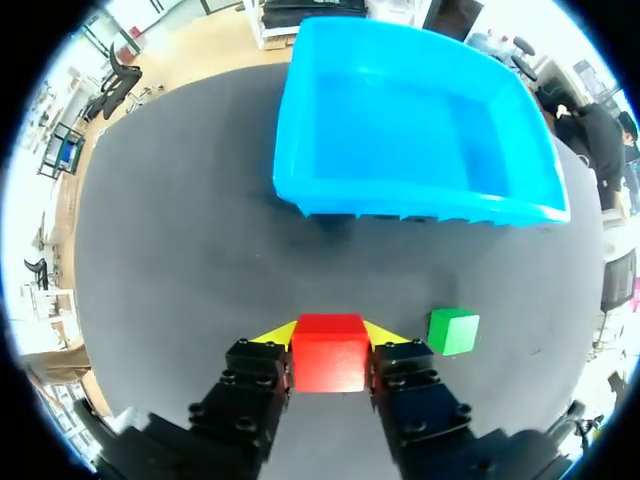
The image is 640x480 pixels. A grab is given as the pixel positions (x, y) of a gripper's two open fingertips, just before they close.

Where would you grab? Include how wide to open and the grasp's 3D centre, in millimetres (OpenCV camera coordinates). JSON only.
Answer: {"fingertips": [[444, 291], [445, 360]], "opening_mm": 62, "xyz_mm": [93, 67, 141]}

